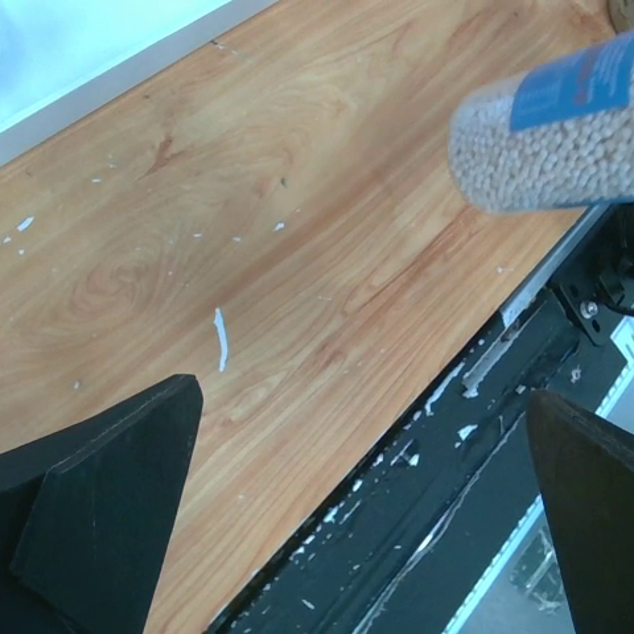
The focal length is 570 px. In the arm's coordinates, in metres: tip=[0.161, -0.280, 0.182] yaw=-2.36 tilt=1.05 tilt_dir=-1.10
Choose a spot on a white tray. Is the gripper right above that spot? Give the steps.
White tray: pixel (74, 65)
Going straight down, the gripper lands at: (206, 384)
Error right in the image ≈ -0.074 m
Error up in the image ≈ 0.152 m
Image right, in the arm's axes = (cos(yaw), sin(yaw)) = (cos(-2.36), sin(-2.36)) = (-0.710, -0.704)
Image up, in the arm's axes = (-sin(yaw), cos(yaw)) = (0.704, -0.710)
Move = error right · image right + error up · image up = -0.074 · (-0.710, -0.704) + 0.152 · (0.704, -0.710) = (0.160, -0.056) m
Goal = tip + move = (0.161, -0.280) + (0.160, -0.056) = (0.321, -0.336) m
Distance to move = √(0.160² + (-0.056)²) = 0.170 m
Lined up (within 0.02 m)? 0.170 ≥ 0.02, so no
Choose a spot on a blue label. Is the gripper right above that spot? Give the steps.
Blue label: pixel (576, 86)
Going straight down, the gripper lands at: (206, 384)
Error right in the image ≈ 0.083 m
Error up in the image ≈ 0.108 m
Image right, in the arm's axes = (cos(yaw), sin(yaw)) = (cos(-2.36), sin(-2.36)) = (-0.710, -0.704)
Image up, in the arm's axes = (-sin(yaw), cos(yaw)) = (0.704, -0.710)
Move = error right · image right + error up · image up = 0.083 · (-0.710, -0.704) + 0.108 · (0.704, -0.710) = (0.017, -0.135) m
Goal = tip + move = (0.161, -0.280) + (0.017, -0.135) = (0.178, -0.415) m
Distance to move = √(0.017² + (-0.135)²) = 0.136 m
Lined up (within 0.02 m)? 0.136 ≥ 0.02, so no
